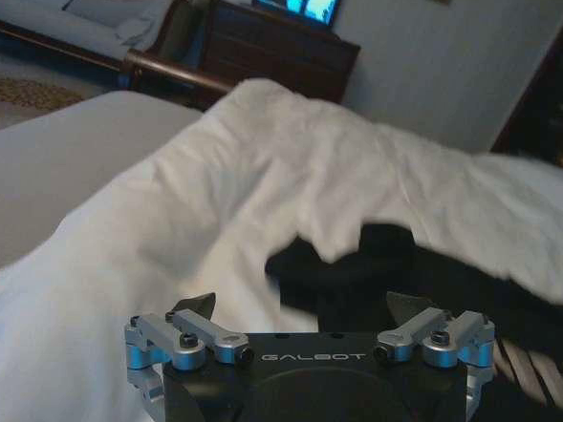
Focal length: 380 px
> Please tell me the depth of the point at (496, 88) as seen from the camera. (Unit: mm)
3289 mm
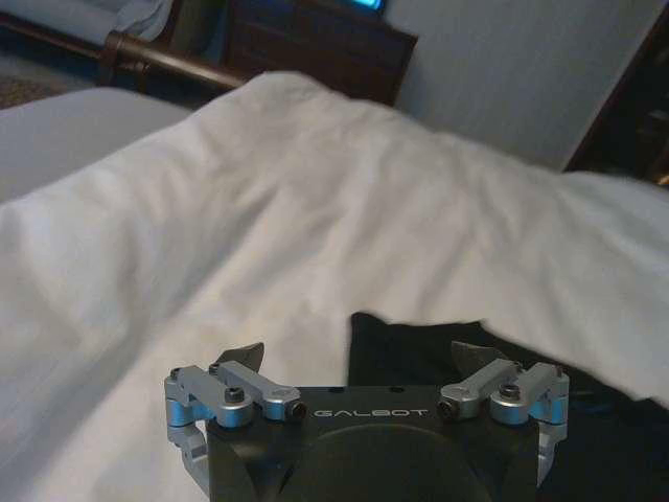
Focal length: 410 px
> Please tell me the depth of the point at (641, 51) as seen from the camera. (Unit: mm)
2822 mm
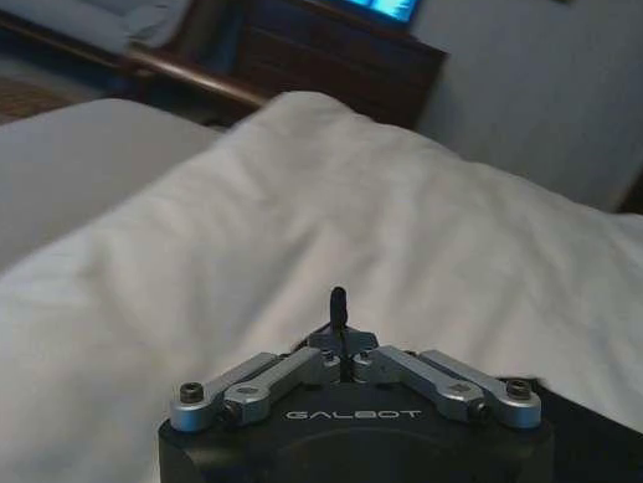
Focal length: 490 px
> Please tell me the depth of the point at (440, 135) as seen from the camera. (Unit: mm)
3279 mm
